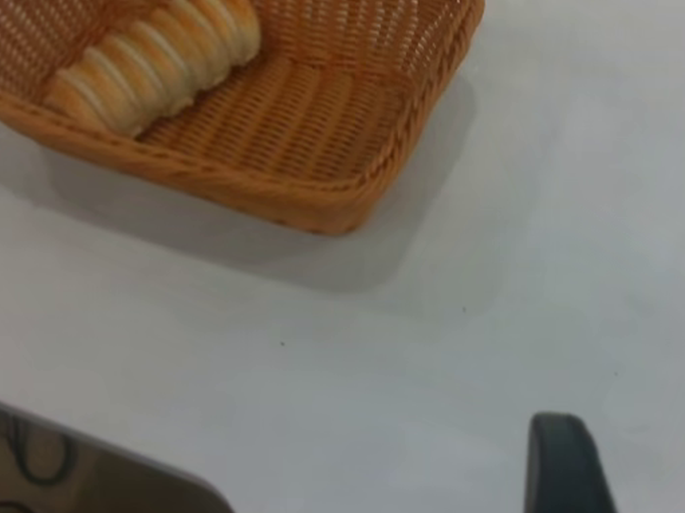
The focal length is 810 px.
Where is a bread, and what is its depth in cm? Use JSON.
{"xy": [144, 74], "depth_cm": 49.7}
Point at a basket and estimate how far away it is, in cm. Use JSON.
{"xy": [310, 129], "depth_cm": 53.0}
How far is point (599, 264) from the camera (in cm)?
49.4
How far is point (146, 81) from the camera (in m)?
0.50
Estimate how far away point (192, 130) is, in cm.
52.5
